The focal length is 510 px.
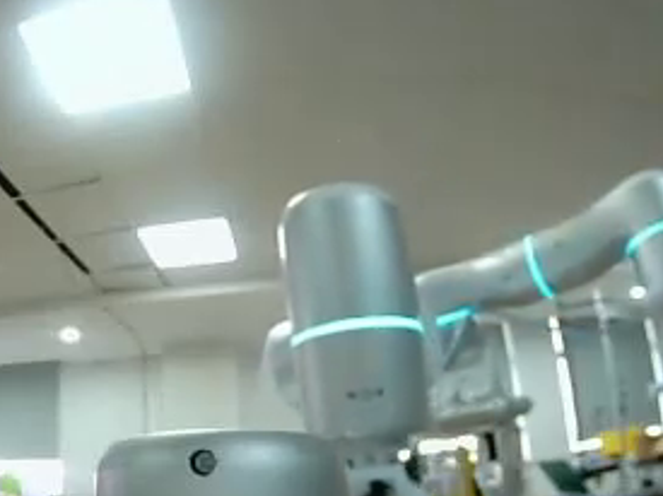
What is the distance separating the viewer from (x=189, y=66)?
6.904 ft

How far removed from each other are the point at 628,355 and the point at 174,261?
4.422m

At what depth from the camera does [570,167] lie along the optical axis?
3.148 m

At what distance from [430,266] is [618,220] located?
12.382ft

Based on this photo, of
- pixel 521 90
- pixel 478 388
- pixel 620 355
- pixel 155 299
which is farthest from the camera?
pixel 620 355

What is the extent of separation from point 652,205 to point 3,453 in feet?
18.632

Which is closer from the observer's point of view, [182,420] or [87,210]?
[87,210]

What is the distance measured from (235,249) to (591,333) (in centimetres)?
392.1

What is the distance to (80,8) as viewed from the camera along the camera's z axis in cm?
159.3

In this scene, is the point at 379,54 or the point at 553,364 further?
the point at 553,364

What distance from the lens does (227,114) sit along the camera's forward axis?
2.439m

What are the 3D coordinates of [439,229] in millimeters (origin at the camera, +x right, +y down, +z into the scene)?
(819, -154, 3815)

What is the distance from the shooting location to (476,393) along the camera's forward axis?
2063 mm

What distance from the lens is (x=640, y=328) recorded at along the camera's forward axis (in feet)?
15.567

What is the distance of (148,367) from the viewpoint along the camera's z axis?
4.894 meters

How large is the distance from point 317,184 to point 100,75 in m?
1.513

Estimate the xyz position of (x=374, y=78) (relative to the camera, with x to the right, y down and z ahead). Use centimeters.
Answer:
(22.7, -81.5, 235.4)

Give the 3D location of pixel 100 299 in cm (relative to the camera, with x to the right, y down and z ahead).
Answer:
(-192.6, 39.3, 395.6)

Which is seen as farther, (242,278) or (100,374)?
(100,374)

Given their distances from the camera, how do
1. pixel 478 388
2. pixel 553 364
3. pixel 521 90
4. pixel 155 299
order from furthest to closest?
pixel 553 364 > pixel 155 299 > pixel 521 90 > pixel 478 388

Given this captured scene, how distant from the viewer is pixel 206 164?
2.774m

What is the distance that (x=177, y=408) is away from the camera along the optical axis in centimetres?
474.7

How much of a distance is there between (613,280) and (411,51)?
363.4cm
